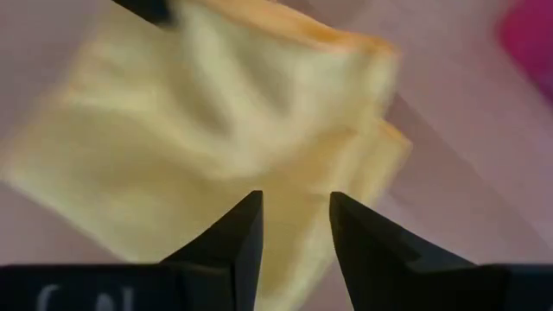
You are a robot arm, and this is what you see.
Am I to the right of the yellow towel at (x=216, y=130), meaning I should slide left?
yep

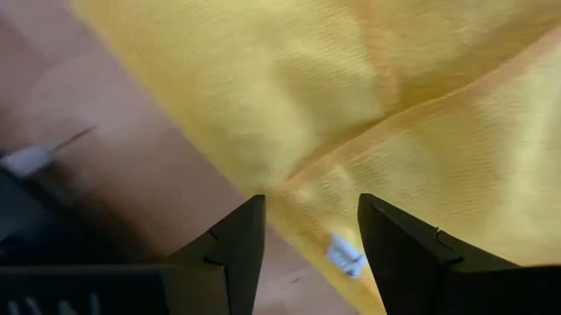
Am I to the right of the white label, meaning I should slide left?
nope

